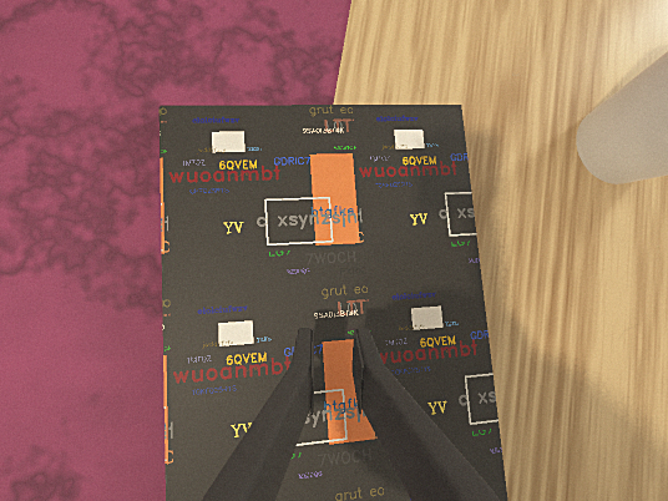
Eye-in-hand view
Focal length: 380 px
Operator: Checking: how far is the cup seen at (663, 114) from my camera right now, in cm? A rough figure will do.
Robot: 18 cm
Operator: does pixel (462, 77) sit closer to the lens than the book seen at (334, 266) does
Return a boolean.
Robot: false
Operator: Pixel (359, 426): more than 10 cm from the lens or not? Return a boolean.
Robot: true
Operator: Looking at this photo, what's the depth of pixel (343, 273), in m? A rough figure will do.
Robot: 0.20 m
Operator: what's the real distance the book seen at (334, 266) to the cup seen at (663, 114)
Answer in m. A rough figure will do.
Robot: 0.17 m
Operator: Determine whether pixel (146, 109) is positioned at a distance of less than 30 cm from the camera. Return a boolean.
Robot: true
